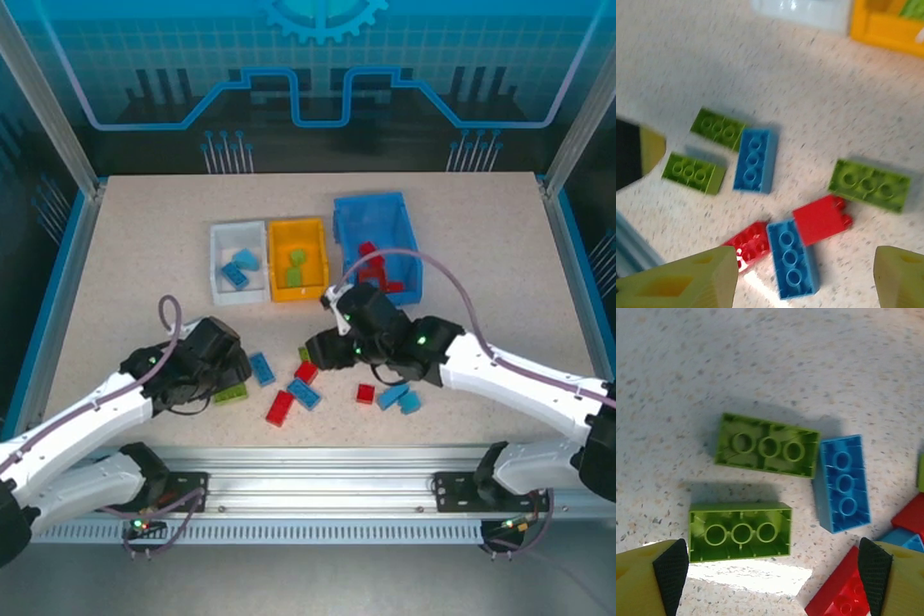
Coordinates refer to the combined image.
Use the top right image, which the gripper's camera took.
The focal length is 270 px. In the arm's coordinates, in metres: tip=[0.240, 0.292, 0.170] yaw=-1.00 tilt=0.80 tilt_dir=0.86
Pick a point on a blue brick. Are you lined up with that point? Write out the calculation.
Blue brick: pixel (792, 258)
Going straight down, the gripper lands at: (855, 248)
Offset right in the picture ≈ -0.053 m
Offset up in the picture ≈ -0.007 m
Picture right, in the arm's axes = (cos(yaw), sin(yaw)) = (cos(-1.00), sin(-1.00)) = (0.540, -0.841)
Picture up, in the arm's axes = (-sin(yaw), cos(yaw)) = (0.841, 0.540)
Move = offset right * picture right + offset up * picture up = -0.053 * (0.540, -0.841) + (-0.007) * (0.841, 0.540) = (-0.035, 0.041) m
New position = tip + move = (0.240, 0.292) + (-0.035, 0.041) = (0.205, 0.333) m
Distance to move = sqrt((-0.035)^2 + 0.041^2) = 0.054 m
Lined up (within 0.02 m)? 0.054 >= 0.02, so no
